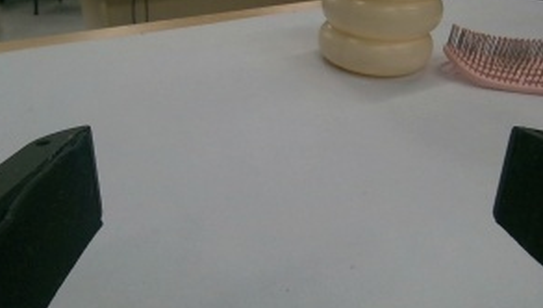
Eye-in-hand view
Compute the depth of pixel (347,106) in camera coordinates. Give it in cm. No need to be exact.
Estimated at 30 centimeters.

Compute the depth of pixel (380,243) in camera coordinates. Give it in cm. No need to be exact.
Estimated at 19 centimeters.

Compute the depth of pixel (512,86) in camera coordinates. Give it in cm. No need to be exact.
Estimated at 34 centimeters.

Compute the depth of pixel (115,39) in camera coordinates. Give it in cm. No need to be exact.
Estimated at 40 centimeters.

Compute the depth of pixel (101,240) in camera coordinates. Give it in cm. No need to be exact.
Estimated at 18 centimeters.

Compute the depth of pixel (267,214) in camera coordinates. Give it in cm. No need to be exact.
Estimated at 20 centimeters.

